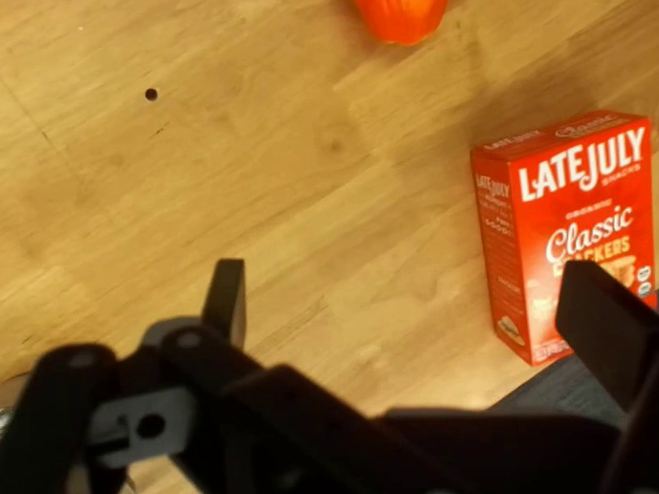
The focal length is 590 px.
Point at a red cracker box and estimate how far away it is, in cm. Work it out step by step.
Location: (560, 174)
Edges: (483, 248), (652, 226)
Size in pixels = √((652 - 483)² + (248 - 226)²) = 170 px
Real size ≈ 14.5 cm
Depth = focal length × real size / size in pixels = 590 × 14.5 / 170 = 50.3 cm
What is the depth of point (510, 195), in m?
0.48
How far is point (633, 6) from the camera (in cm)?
51.9
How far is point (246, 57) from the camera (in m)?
0.44
